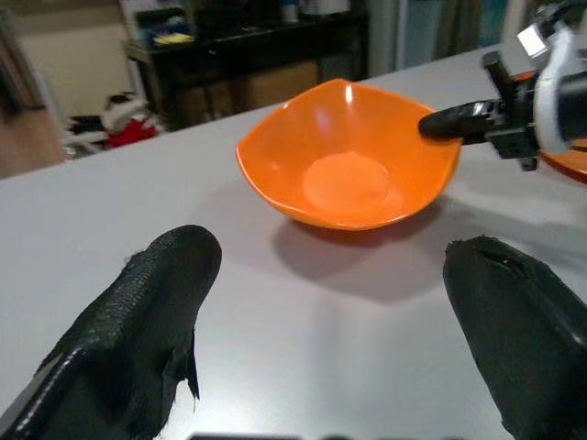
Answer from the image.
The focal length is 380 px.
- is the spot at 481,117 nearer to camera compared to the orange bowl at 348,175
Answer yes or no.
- Yes.
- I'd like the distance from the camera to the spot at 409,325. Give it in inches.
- 10.5 inches.
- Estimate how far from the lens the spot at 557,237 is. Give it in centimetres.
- 33.2 centimetres.
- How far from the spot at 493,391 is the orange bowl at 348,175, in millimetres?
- 337 millimetres.
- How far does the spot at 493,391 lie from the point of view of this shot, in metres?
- 0.078 metres.
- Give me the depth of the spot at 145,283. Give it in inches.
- 2.7 inches.
